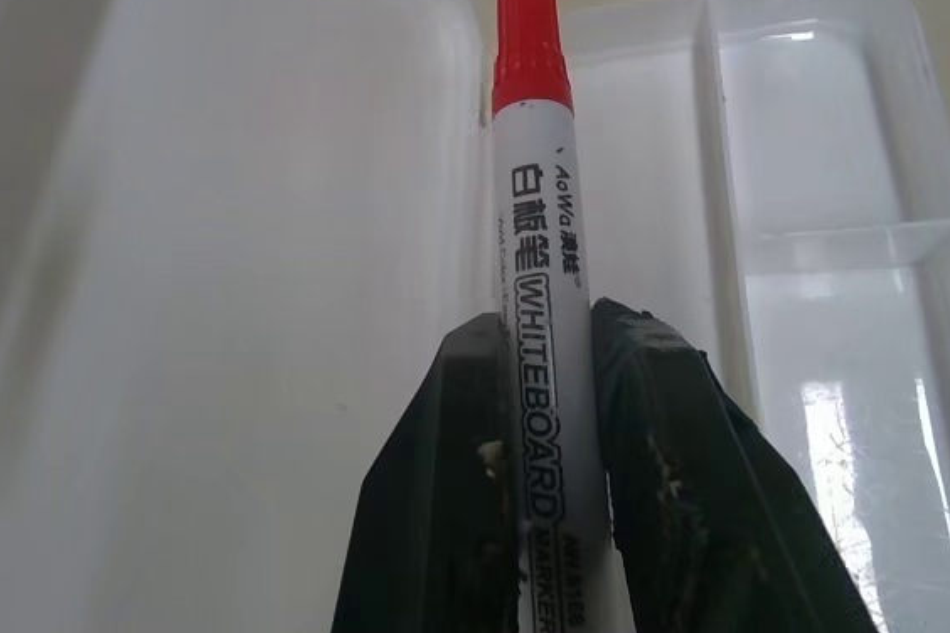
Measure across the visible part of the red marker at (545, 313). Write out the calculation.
Real size ≈ 1.2 cm
Opposite edges: (502, 316), (588, 312)
Size in pixels = √((588 - 502)² + (316 - 312)²) = 86 px
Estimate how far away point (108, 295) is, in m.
0.075
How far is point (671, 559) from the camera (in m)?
0.062
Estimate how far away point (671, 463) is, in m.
0.064
